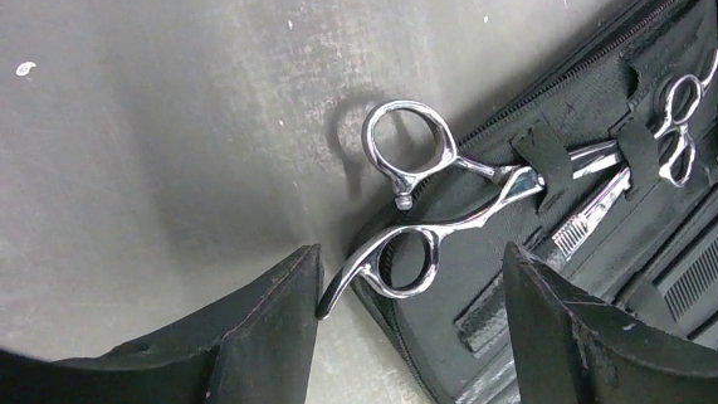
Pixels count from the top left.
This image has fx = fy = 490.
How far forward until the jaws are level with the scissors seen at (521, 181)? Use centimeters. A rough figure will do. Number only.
4
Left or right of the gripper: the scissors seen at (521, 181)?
right
